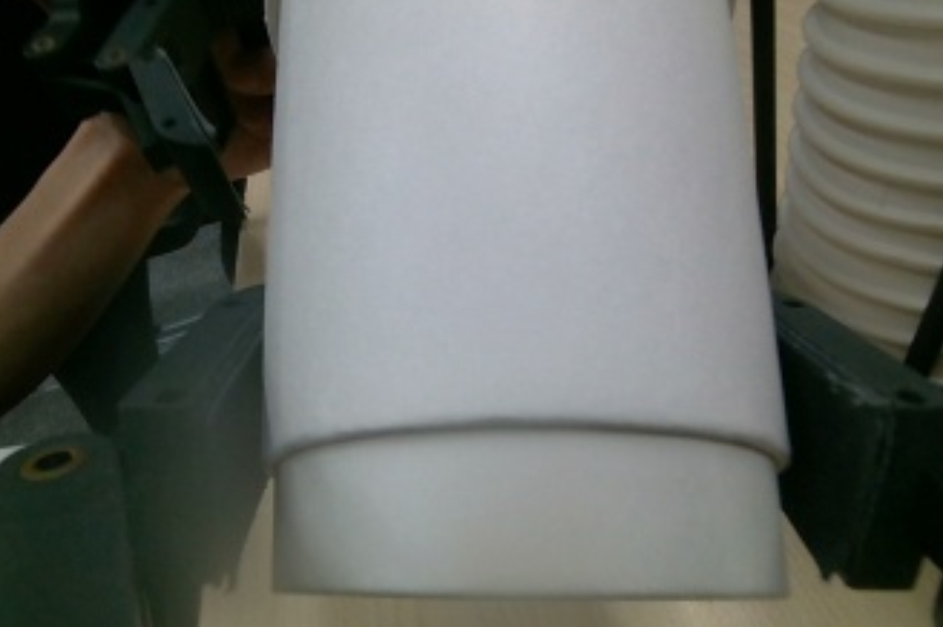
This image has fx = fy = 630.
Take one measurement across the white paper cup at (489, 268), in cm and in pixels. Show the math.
Actual size ≈ 5.6 cm
Opposite edges: (268, 268), (763, 268)
Size in pixels = 763 - 268 = 495 px
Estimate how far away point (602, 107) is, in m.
0.063
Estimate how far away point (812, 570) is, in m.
0.158
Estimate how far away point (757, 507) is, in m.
0.061
